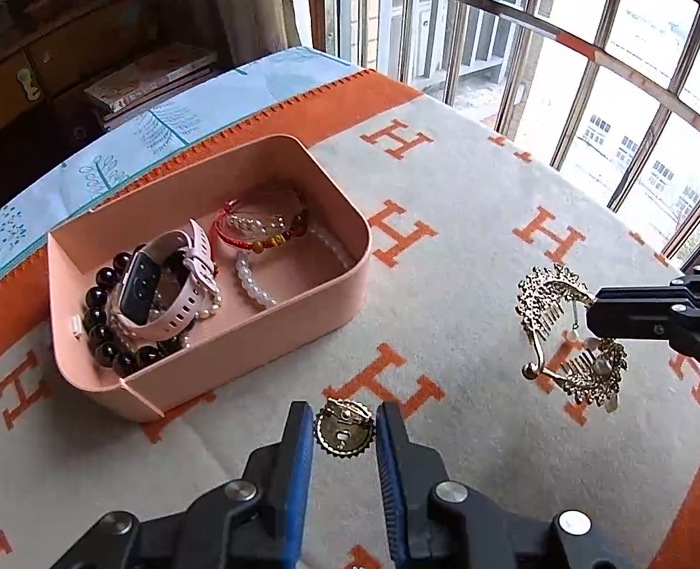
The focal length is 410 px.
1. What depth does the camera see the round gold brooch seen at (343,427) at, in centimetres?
12.1 cm.
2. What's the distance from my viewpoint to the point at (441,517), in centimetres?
6.8 cm.
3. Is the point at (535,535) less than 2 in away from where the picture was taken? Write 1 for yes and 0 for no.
0
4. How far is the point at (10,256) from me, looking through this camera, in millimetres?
259 mm.
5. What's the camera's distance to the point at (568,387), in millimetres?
160 mm.
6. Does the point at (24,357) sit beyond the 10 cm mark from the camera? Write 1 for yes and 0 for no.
1
